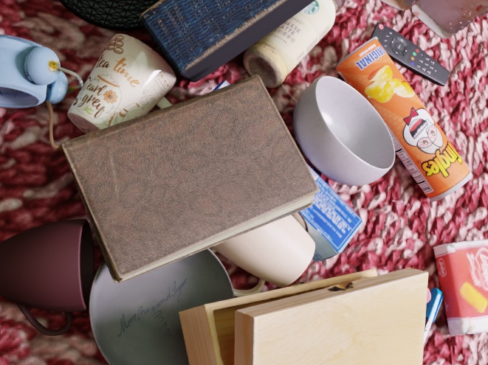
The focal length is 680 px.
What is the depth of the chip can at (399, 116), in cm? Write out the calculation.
Edges: (355, 51), (454, 190)
True size across the line of sight ≈ 21.6 cm
Apparent size = √((454 - 355)² + (190 - 51)²) = 171 px
Distance = focal length × true size / apparent size = 680 × 21.6 / 171 = 85.9 cm
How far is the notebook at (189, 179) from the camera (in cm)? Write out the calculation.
Edges: (89, 215), (293, 138)
True size across the line of sight ≈ 21.3 cm
Apparent size = √((293 - 89)² + (215 - 138)²) = 218 px
Distance = focal length × true size / apparent size = 680 × 21.3 / 218 = 66.4 cm
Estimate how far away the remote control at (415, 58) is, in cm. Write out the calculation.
Edges: (373, 31), (447, 80)
True size across the line of sight ≈ 12.1 cm
Apparent size = √((447 - 373)² + (80 - 31)²) = 89 px
Distance = focal length × true size / apparent size = 680 × 12.1 / 89 = 92.4 cm
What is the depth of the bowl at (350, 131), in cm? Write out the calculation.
Edges: (304, 90), (378, 179)
True size across the line of sight ≈ 13.6 cm
Apparent size = √((378 - 304)² + (179 - 90)²) = 116 px
Distance = focal length × true size / apparent size = 680 × 13.6 / 116 = 79.7 cm
